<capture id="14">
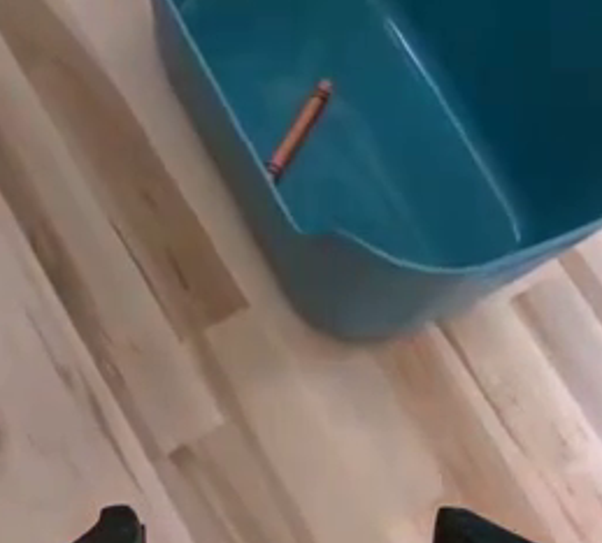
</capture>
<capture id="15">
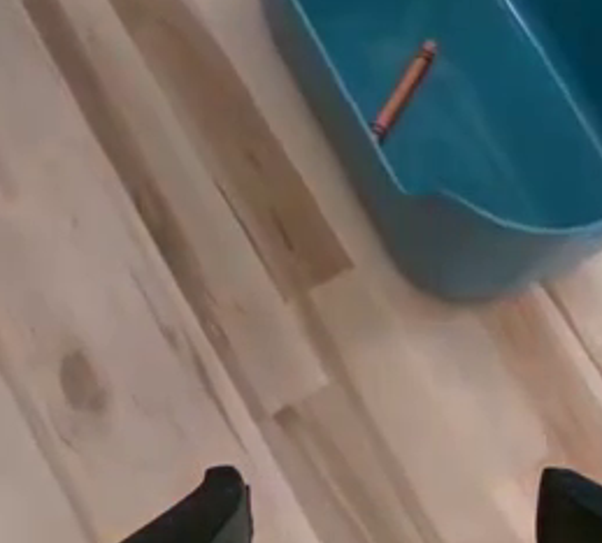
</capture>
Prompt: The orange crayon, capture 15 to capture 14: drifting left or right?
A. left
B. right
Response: A

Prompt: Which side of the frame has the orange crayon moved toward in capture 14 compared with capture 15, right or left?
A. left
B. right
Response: A

